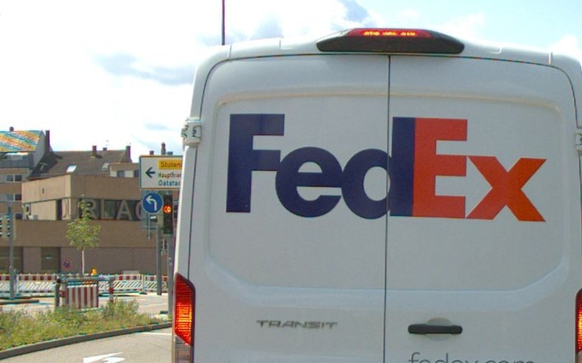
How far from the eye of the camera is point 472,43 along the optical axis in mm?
5264

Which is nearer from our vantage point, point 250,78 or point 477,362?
point 477,362

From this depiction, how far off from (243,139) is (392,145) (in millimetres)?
665

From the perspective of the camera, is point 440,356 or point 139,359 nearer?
point 440,356

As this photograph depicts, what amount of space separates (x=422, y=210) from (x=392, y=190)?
158 mm

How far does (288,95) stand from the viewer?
17.5 ft

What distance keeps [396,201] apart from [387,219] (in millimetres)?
90

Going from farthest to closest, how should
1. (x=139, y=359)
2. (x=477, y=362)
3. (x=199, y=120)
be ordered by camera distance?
(x=139, y=359) > (x=199, y=120) > (x=477, y=362)

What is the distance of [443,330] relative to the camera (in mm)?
5062

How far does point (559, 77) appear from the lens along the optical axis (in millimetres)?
5261

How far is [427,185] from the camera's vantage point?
5173mm

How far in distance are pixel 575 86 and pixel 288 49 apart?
130 centimetres

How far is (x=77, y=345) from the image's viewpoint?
22400 millimetres

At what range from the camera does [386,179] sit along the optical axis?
5.22 m

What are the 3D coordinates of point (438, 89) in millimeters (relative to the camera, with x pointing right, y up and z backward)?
(660, 392, -5259)

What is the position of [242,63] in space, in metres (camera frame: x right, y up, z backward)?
(-0.22, 0.51, -5.43)

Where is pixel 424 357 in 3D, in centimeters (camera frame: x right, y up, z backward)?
(58, -73, -506)

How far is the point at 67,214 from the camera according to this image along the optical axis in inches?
3236

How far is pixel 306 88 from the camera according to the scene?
210 inches

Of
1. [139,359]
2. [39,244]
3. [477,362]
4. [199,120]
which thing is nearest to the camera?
[477,362]

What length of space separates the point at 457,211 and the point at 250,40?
46.6 inches

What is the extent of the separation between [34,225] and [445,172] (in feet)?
253

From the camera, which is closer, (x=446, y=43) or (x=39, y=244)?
(x=446, y=43)
